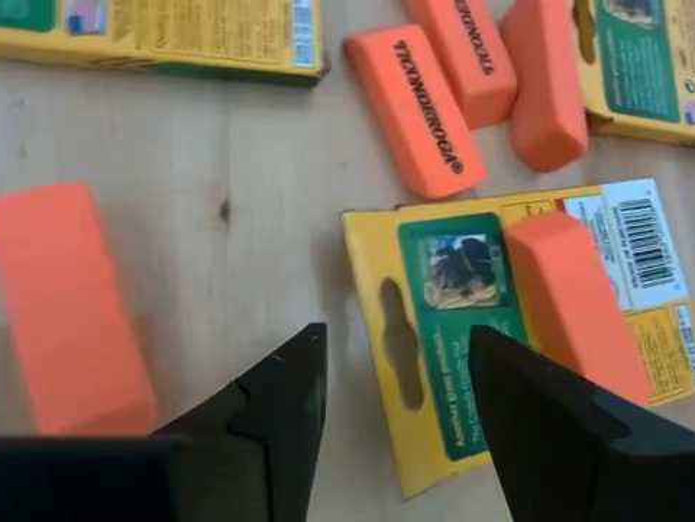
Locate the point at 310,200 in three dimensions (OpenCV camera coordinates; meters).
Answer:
(-0.010, -0.017, 0.133)

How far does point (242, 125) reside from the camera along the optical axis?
0.131 meters

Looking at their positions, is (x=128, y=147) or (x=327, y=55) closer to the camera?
(x=128, y=147)

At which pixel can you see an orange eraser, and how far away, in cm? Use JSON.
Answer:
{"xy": [572, 313], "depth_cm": 12.2}

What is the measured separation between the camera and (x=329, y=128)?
0.454 feet

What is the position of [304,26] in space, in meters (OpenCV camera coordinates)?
(-0.012, -0.065, 0.131)

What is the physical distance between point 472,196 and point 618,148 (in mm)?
67

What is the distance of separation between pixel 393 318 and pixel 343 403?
0.027 metres

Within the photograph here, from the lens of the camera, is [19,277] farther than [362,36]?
No

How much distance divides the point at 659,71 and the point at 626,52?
0.015 m

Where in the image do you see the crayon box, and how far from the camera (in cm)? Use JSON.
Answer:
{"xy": [449, 341], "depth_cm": 12.3}

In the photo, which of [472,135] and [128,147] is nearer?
[128,147]

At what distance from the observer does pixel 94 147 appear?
119 millimetres

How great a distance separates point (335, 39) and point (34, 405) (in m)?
0.124

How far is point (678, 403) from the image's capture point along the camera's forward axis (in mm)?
154

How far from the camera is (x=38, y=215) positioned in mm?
103

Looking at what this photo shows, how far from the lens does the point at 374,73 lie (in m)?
0.135

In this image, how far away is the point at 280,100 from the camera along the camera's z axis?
13.6 cm

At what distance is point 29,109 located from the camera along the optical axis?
0.383ft
